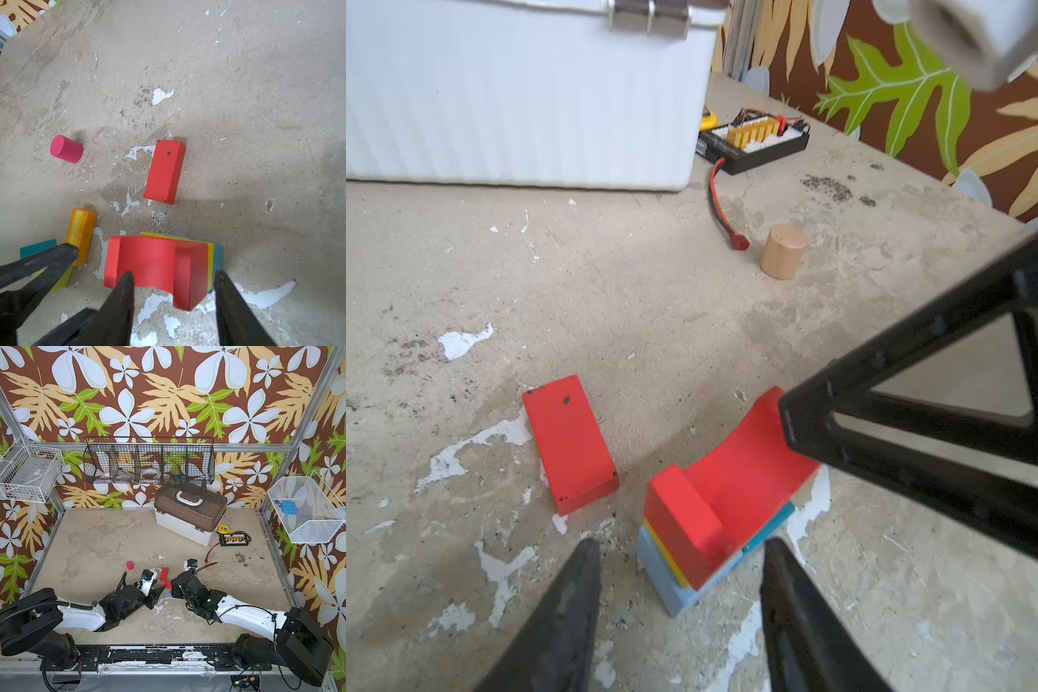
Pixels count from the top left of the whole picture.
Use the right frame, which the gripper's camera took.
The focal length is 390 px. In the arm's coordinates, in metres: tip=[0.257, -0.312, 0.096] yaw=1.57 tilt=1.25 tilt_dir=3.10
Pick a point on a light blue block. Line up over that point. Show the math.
Light blue block: at (672, 590)
Going straight down, the gripper lands at: (651, 640)
Gap right in the image ≈ 0.005 m
Gap up in the image ≈ 0.009 m
Image right, in the arm's axes = (cos(yaw), sin(yaw)) = (cos(1.57), sin(1.57)) = (0.001, 1.000)
Image up, in the arm's axes = (-sin(yaw), cos(yaw)) = (-1.000, 0.001)
Move = gap right · image right + gap up · image up = 0.005 · (0.001, 1.000) + 0.009 · (-1.000, 0.001) = (-0.009, 0.005) m
Goal = tip + move = (0.257, -0.312) + (-0.009, 0.005) = (0.248, -0.307) m
Length of the move = √((-0.009)² + 0.005²) = 0.010 m
Lined up before moving (within 0.02 m)? 0.010 < 0.02, so yes
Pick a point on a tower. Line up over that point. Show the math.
Tower: at (705, 526)
Going straight down, the gripper lands at: (651, 640)
Gap right in the image ≈ 0.010 m
Gap up in the image ≈ 0.013 m
Image right, in the arm's axes = (cos(yaw), sin(yaw)) = (cos(1.57), sin(1.57)) = (0.001, 1.000)
Image up, in the arm's axes = (-sin(yaw), cos(yaw)) = (-1.000, 0.001)
Move = gap right · image right + gap up · image up = 0.010 · (0.001, 1.000) + 0.013 · (-1.000, 0.001) = (-0.013, 0.010) m
Goal = tip + move = (0.257, -0.312) + (-0.013, 0.010) = (0.244, -0.302) m
Length of the move = √((-0.013)² + 0.010²) = 0.016 m
Lined up before moving (within 0.02 m)? 0.016 < 0.02, so yes
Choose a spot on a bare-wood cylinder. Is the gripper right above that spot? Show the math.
Bare-wood cylinder: at (785, 251)
Going straight down, the gripper lands at: (651, 640)
Gap right in the image ≈ 0.089 m
Gap up in the image ≈ 0.219 m
Image right, in the arm's axes = (cos(yaw), sin(yaw)) = (cos(1.57), sin(1.57)) = (0.001, 1.000)
Image up, in the arm's axes = (-sin(yaw), cos(yaw)) = (-1.000, 0.001)
Move = gap right · image right + gap up · image up = 0.089 · (0.001, 1.000) + 0.219 · (-1.000, 0.001) = (-0.219, 0.089) m
Goal = tip + move = (0.257, -0.312) + (-0.219, 0.089) = (0.038, -0.223) m
Length of the move = √((-0.219)² + 0.089²) = 0.236 m
Lined up (within 0.02 m)? 0.236 ≥ 0.02, so no
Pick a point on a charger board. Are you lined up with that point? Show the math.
Charger board: at (753, 134)
Going straight down, the gripper lands at: (651, 640)
Gap right in the image ≈ 0.095 m
Gap up in the image ≈ 0.435 m
Image right, in the arm's axes = (cos(yaw), sin(yaw)) = (cos(1.57), sin(1.57)) = (0.001, 1.000)
Image up, in the arm's axes = (-sin(yaw), cos(yaw)) = (-1.000, 0.001)
Move = gap right · image right + gap up · image up = 0.095 · (0.001, 1.000) + 0.435 · (-1.000, 0.001) = (-0.435, 0.095) m
Goal = tip + move = (0.257, -0.312) + (-0.435, 0.095) = (-0.178, -0.217) m
Length of the move = √((-0.435)² + 0.095²) = 0.445 m
Lined up (within 0.02 m)? 0.445 ≥ 0.02, so no
